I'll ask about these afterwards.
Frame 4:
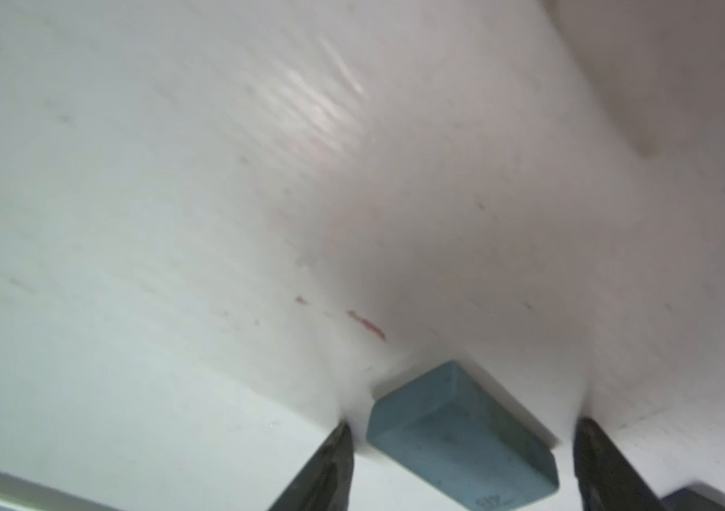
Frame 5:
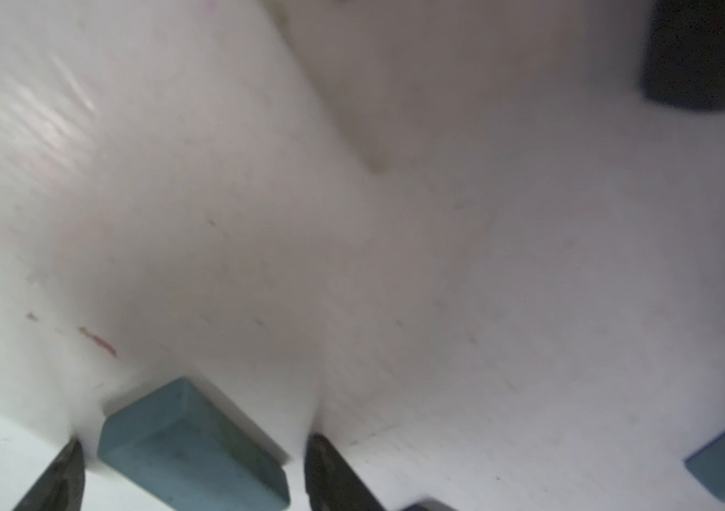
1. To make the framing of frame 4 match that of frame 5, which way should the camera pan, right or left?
right
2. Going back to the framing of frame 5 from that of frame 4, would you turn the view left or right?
right
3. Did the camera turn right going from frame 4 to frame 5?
yes
